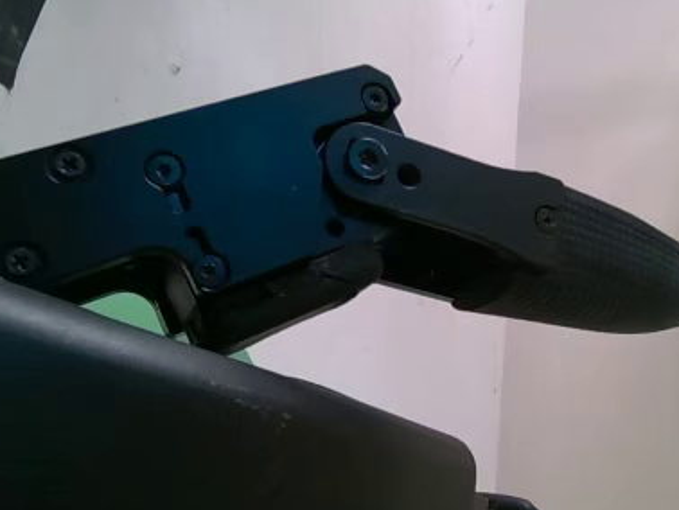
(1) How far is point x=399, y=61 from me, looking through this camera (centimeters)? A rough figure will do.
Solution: 51 centimeters
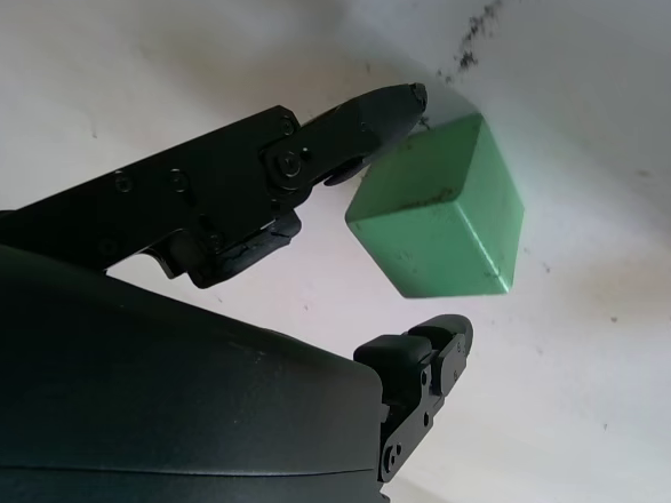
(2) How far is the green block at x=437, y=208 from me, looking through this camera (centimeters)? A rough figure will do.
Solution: 15 centimeters
